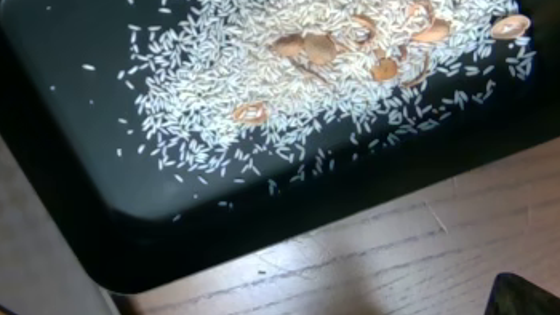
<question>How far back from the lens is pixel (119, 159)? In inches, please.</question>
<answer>12 inches</answer>
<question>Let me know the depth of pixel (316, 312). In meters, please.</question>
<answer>0.34 meters</answer>
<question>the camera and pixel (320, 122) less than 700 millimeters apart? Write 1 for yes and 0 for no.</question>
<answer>1</answer>
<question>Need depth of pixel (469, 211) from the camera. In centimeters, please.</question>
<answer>31 centimeters</answer>
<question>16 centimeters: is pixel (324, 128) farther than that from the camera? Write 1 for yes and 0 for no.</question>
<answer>1</answer>
